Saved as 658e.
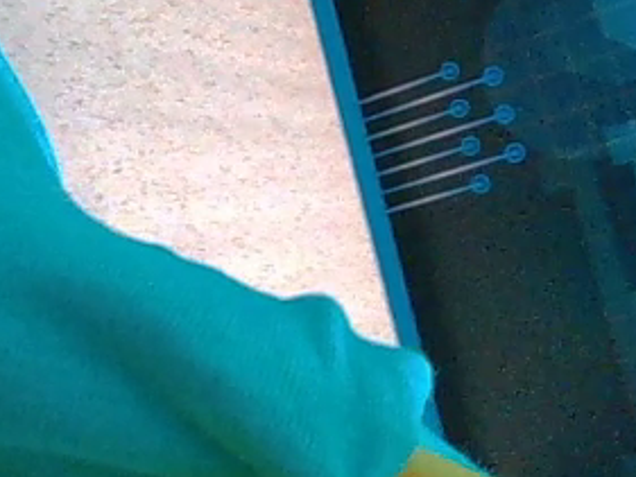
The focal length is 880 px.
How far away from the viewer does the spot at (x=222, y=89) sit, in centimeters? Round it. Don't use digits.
sixty-four centimetres
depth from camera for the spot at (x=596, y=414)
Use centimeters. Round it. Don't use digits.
seventy-six centimetres
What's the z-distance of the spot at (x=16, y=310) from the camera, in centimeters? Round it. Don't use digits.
eight centimetres
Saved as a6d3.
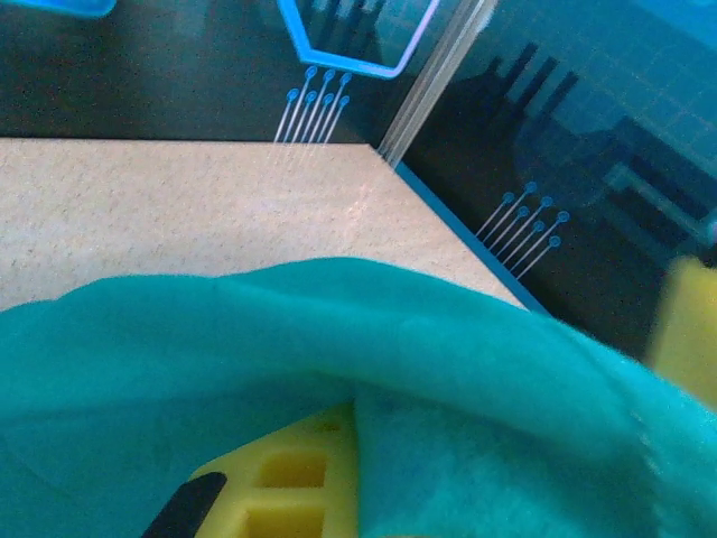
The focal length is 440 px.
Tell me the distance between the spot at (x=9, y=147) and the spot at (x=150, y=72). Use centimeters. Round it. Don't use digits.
seventeen centimetres
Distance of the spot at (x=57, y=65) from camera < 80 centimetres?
yes
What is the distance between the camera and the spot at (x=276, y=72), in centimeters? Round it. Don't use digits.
sixty-two centimetres
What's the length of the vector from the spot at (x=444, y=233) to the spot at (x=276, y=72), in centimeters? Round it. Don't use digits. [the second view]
thirty-seven centimetres
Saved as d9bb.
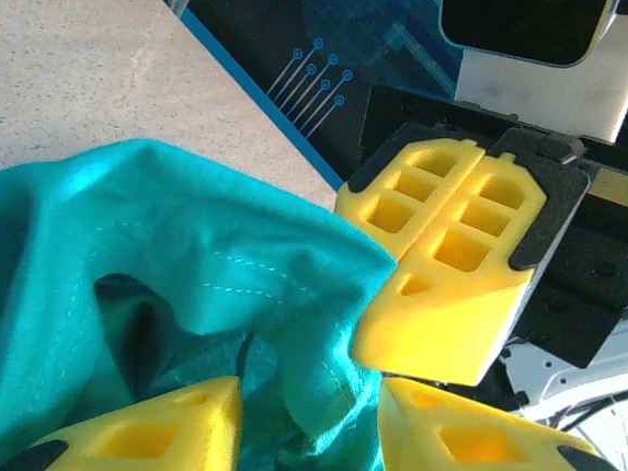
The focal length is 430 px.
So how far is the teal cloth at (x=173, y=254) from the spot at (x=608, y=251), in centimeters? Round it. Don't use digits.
thirteen centimetres
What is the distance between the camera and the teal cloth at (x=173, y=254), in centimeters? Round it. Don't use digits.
eight centimetres
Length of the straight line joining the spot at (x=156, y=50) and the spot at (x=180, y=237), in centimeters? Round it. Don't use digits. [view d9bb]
sixty-six centimetres
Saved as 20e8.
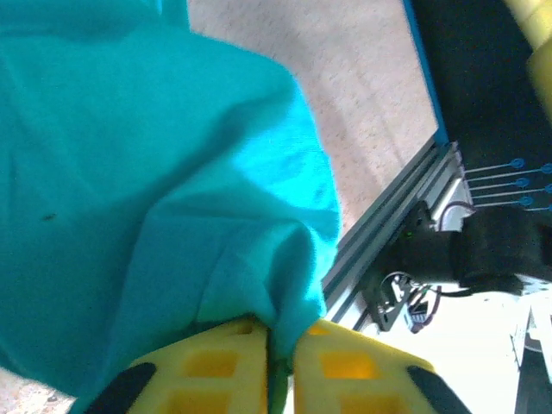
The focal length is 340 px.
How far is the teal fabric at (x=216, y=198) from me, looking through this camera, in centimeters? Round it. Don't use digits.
eleven centimetres
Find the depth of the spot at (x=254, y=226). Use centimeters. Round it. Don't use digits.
nine centimetres
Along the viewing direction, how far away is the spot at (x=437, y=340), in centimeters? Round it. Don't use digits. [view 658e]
eighty-three centimetres
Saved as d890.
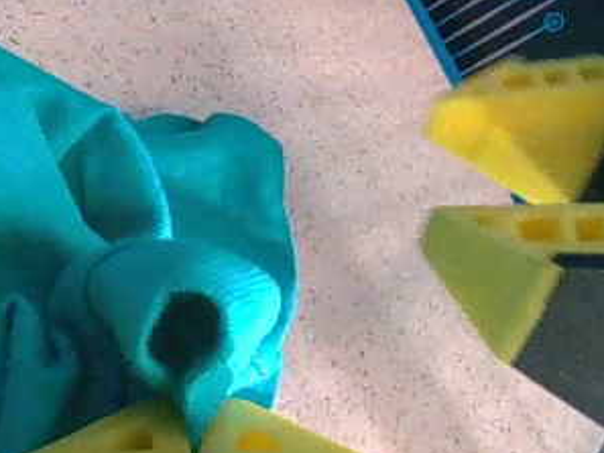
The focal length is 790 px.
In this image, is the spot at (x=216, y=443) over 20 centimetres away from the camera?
no
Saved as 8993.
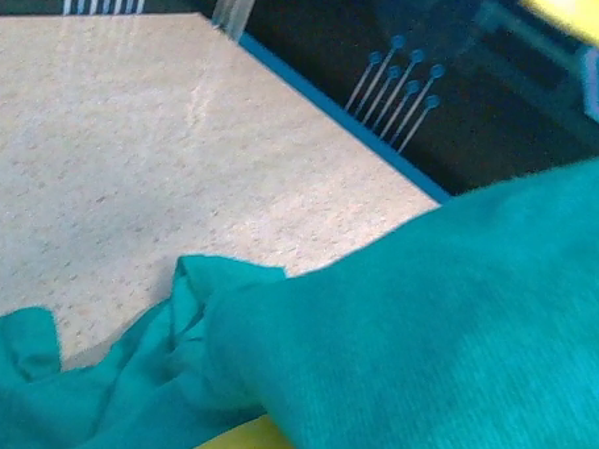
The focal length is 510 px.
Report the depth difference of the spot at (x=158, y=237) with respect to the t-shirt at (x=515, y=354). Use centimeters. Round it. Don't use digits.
forty centimetres
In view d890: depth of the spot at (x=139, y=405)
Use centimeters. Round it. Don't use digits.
nine centimetres
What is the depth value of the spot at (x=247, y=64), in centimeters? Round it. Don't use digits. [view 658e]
sixty-eight centimetres
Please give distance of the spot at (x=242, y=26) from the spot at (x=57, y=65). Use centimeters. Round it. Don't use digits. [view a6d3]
twenty-one centimetres
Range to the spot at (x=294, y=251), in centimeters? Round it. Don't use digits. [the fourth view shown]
eight centimetres
